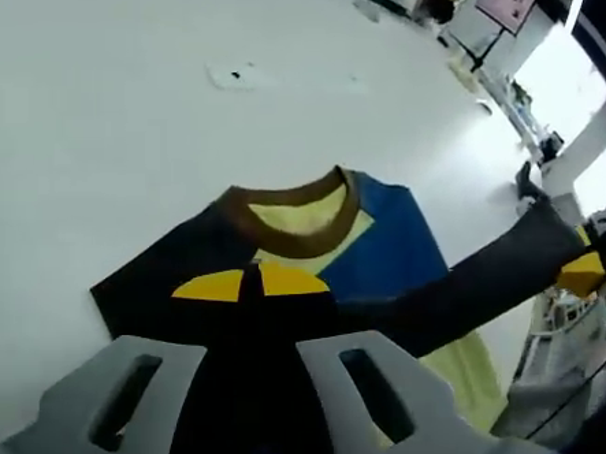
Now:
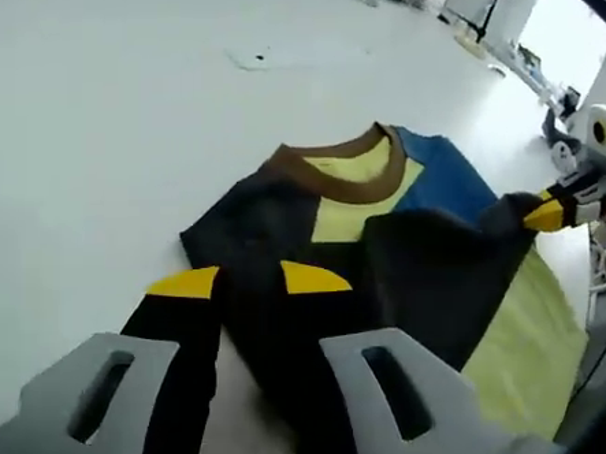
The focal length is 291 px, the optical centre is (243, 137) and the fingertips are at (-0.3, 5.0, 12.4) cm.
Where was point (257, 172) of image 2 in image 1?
[201, 215]
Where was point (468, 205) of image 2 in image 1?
[408, 265]
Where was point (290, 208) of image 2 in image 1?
[226, 257]
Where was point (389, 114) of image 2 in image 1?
[355, 157]
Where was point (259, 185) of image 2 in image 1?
[199, 229]
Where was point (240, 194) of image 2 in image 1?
[179, 237]
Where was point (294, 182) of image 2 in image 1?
[234, 230]
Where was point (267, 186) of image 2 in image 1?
[207, 232]
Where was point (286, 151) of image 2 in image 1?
[235, 193]
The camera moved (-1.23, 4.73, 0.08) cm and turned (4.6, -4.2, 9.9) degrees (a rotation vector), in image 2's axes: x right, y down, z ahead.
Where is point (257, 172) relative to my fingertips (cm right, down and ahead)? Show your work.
In image 1: (201, 215)
Lens distortion: small
Without the rotation = (201, 215) rotated by (-4.6, 4.2, -9.9) degrees = (238, 244)
Shift in y = 244 − 172 = 72 px
Pixels from centre = 244 − 137 = 107 px
Depth = (focal length × move down − pixels from centre × move ahead) ÷ shift = (291 × 4.73 − 107 × 0.08) ÷ 72 = (1376.43 − 8.56) ÷ 72 = 1367.87 ÷ 72 = 19.0 cm
Right of the camera = (x − centre x) × depth ÷ focal length = (257 − 243) × 19.0 ÷ 291 = 0.9 cm
Down from the camera = (y − centre y) × depth ÷ focal length = (172 − 137) × 19.0 ÷ 291 = 2.3 cm
Offset = (right, down, depth) − fingertips = (0.9, 2.3, 19.0) − (-0.3, 5.0, 12.4) = (1.2, -2.7, 6.6) cm
Between the fingers? no
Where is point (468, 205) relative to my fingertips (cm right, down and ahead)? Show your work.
In image 1: (408, 265)
Lens distortion: too large to triangulate
Depth ≈ 20.2 cm
Right of the camera ≈ 20.7 cm
Down from the camera ≈ 6.2 cm
Offset = (right, down, depth) − fingertips = (20.7, 6.2, 20.2) − (-0.3, 5.0, 12.4) = (21.0, 1.2, 7.8) cm
Between the fingers? no
